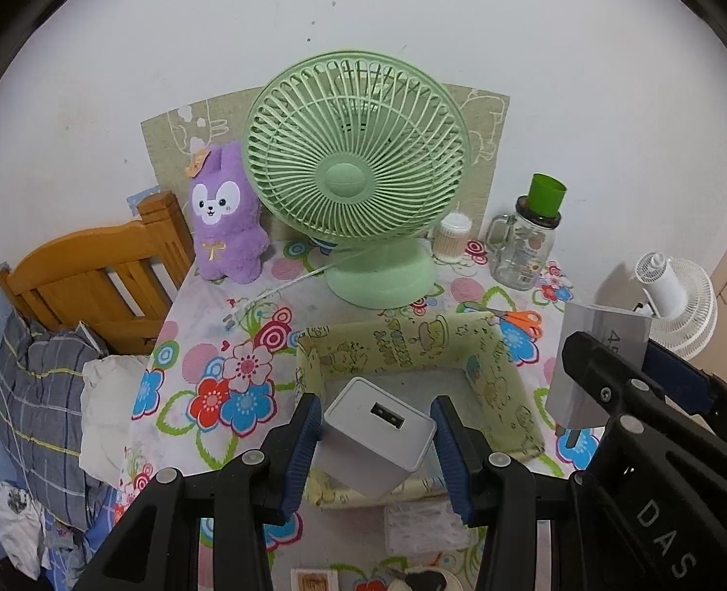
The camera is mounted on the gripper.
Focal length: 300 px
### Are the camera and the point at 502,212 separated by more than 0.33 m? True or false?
true

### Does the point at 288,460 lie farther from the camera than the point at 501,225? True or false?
false

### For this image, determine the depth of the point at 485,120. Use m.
0.39 m

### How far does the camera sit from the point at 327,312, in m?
0.42 m

